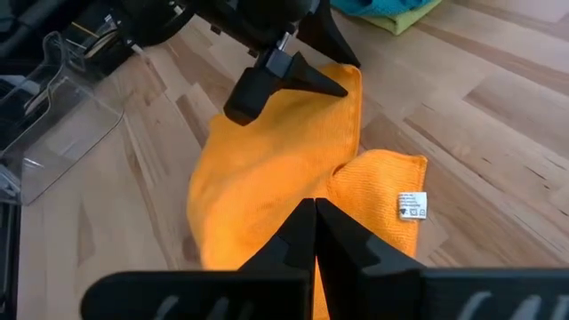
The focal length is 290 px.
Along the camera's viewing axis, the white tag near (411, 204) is 0.224 m out.
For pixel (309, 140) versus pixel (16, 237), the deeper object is pixel (16, 237).
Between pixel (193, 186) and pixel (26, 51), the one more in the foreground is pixel (193, 186).
